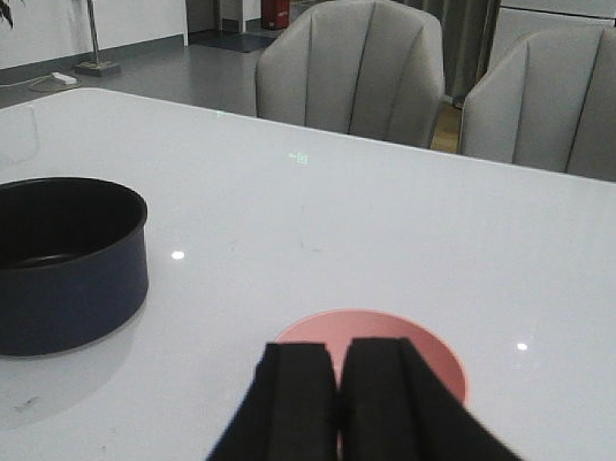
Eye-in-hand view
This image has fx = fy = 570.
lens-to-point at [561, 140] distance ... 1.3 meters
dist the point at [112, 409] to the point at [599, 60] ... 1.2 meters
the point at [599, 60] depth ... 1.2 meters
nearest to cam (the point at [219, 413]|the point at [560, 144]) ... the point at [219, 413]
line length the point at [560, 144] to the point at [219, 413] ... 1.1 meters
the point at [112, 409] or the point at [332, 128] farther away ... the point at [332, 128]
